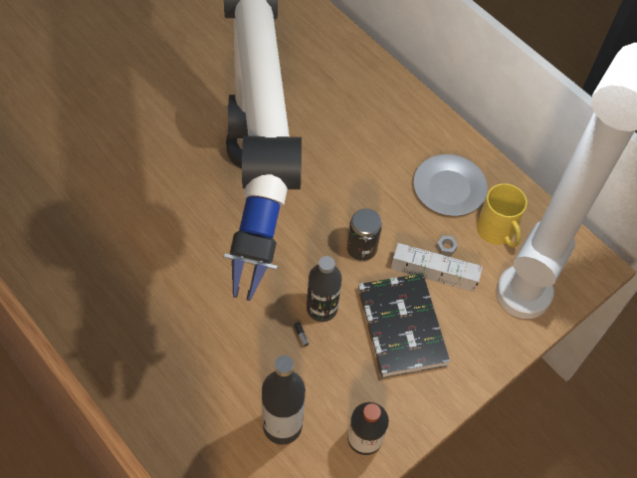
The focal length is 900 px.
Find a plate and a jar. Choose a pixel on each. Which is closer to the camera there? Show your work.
Plate: at (450, 184), depth ≈ 201.1 cm
Jar: at (364, 234), depth ≈ 181.1 cm
Compare the depths: 181.1 < 201.1
Answer: jar
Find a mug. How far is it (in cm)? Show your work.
Position in the image: (499, 224)
Edges: (495, 244), (507, 185)
Span in pixels = √((507 − 495)² + (244 − 185)²) = 60 px
Real span ≈ 13.1 cm
Depth = focal length × real span / span in pixels = 900 × 13.1 / 60 = 196.5 cm
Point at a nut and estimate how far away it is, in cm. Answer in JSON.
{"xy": [447, 241], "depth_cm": 192.8}
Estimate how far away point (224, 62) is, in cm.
217.1
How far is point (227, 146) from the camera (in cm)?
200.2
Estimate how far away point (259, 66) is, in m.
1.630
